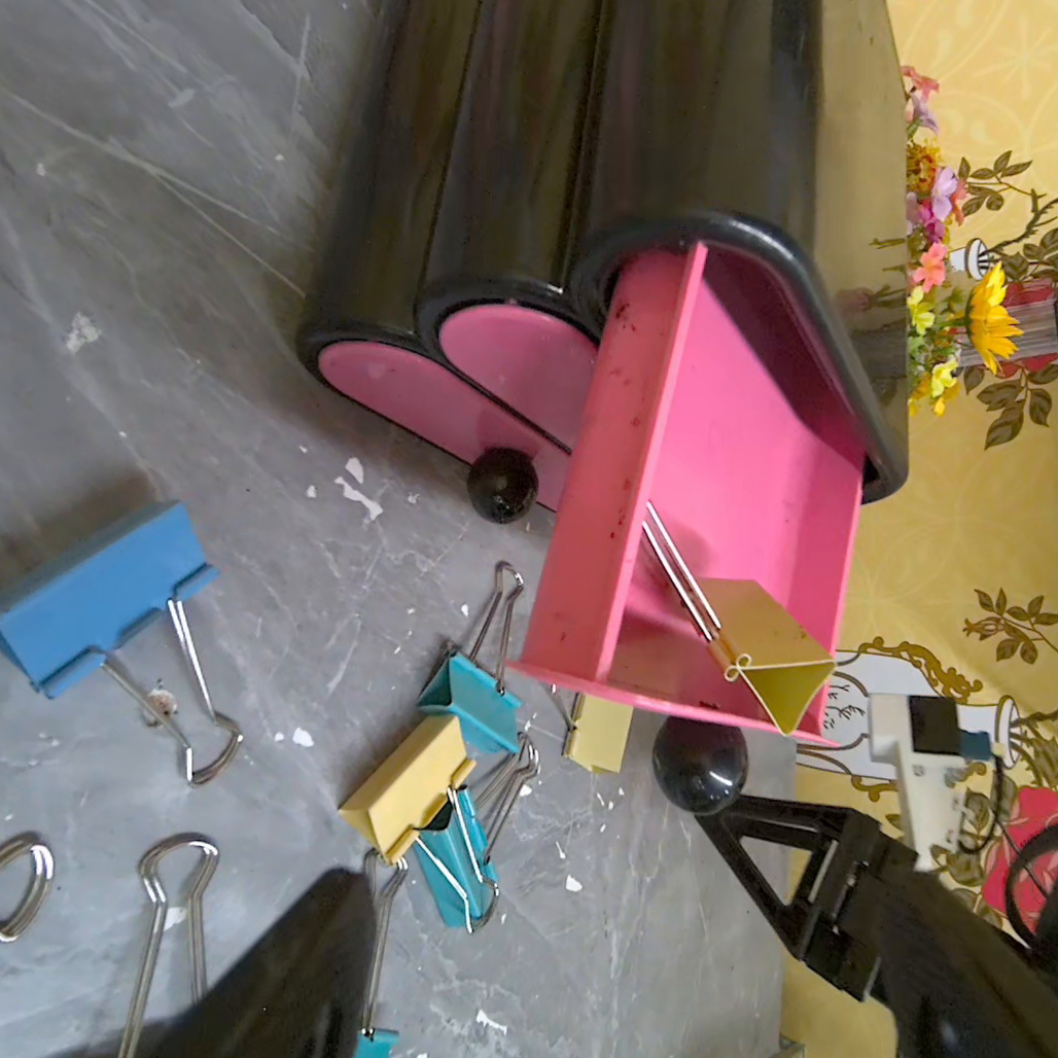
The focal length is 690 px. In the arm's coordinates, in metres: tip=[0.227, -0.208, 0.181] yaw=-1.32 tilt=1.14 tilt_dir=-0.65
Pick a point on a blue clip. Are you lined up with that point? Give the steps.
Blue clip: pixel (66, 616)
Where the gripper would land if it went straight down: (52, 769)
Offset right in the picture ≈ -0.006 m, ignoring height (the point only appears right of the landing spot because of the viewpoint)
Offset up in the picture ≈ 0.038 m
Picture right, in the arm's axes = (cos(yaw), sin(yaw)) = (cos(-1.32), sin(-1.32)) = (0.248, -0.969)
Picture up, in the arm's axes = (-sin(yaw), cos(yaw)) = (0.969, 0.248)
Move = offset right * picture right + offset up * picture up = -0.006 * (0.248, -0.969) + 0.038 * (0.969, 0.248) = (0.035, 0.015) m
Target = tip + move = (0.227, -0.208) + (0.035, 0.015) = (0.262, -0.193) m
Distance to move = sqrt(0.035^2 + 0.015^2) = 0.038 m
Lined up (within 0.02 m)? 0.038 >= 0.02, so no
